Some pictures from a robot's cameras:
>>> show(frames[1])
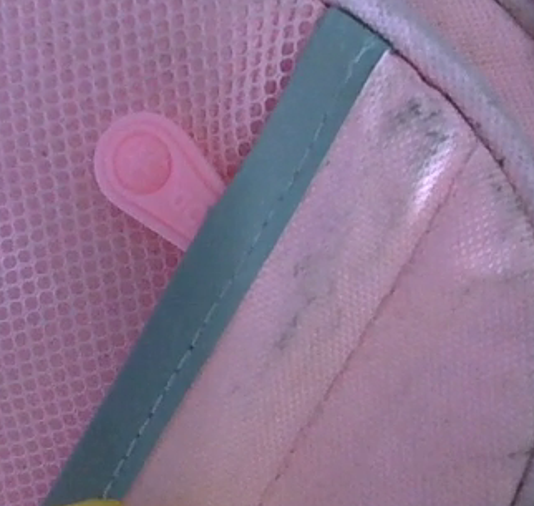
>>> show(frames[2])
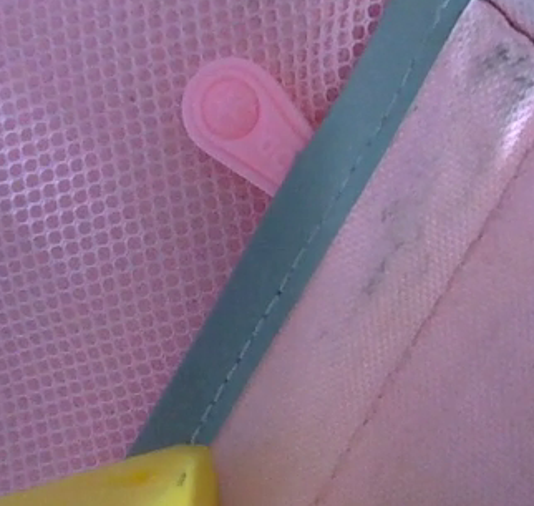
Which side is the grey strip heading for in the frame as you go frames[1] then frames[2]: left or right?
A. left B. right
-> B.
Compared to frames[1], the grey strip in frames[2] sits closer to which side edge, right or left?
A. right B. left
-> A.
